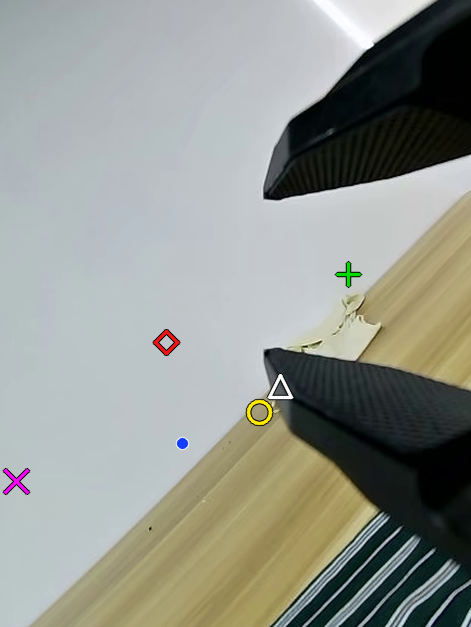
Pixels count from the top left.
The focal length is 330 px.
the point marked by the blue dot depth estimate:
59.8 cm
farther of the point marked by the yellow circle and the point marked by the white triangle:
the point marked by the yellow circle
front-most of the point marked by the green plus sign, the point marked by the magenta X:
the point marked by the magenta X
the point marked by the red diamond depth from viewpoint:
60.6 cm
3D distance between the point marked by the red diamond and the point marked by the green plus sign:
38.9 cm
